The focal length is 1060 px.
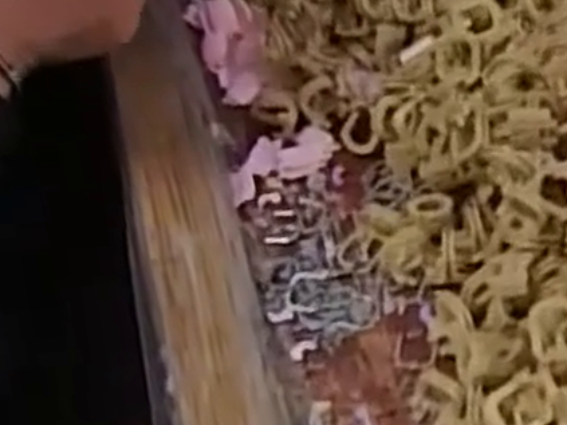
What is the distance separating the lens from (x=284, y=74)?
0.550 m

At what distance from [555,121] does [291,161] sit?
0.140 metres

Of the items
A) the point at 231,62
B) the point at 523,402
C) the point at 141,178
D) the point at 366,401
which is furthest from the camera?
the point at 231,62

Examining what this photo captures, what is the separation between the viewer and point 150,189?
0.519 meters

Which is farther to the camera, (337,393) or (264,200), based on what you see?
(264,200)

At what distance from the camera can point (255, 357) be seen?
46.5cm

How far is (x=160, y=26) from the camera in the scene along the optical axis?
0.587 meters

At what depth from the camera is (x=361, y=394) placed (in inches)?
18.14

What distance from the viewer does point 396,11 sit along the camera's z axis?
1.785 feet

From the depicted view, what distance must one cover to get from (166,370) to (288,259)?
7.7cm

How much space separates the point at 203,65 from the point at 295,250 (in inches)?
5.22

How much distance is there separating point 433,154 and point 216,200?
0.104 m

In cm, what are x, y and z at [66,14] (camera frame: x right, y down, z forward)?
(-10.4, -9.6, 53.0)

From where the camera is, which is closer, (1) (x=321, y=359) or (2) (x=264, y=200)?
(1) (x=321, y=359)

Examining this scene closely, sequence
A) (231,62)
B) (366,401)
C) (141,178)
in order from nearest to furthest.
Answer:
(366,401) < (141,178) < (231,62)

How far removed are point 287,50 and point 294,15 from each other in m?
0.024

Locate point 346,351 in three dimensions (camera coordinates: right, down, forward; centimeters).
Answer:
(2.8, 6.1, 47.3)

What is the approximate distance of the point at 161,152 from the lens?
0.529 meters

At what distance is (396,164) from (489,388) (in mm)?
136

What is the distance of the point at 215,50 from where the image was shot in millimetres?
597

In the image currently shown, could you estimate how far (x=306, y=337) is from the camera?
0.479m

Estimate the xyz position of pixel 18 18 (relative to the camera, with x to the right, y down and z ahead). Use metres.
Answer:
(-0.125, -0.093, 0.524)

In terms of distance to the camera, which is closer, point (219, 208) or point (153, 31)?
point (219, 208)
